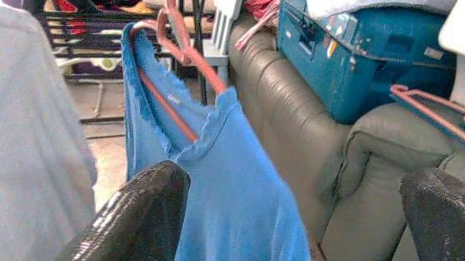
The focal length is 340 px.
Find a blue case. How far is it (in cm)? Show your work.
Location: (349, 54)
Endpoints: (346, 123), (375, 7)
Size in the image = √((375 - 346)² + (123 - 7)²) = 120 px
Physical size ≈ 25.9 cm
Distance from the camera = focal length × physical size / size in the image = 340 × 25.9 / 120 = 73.4 cm
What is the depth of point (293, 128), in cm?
99.5
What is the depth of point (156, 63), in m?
0.35
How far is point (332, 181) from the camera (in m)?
0.85
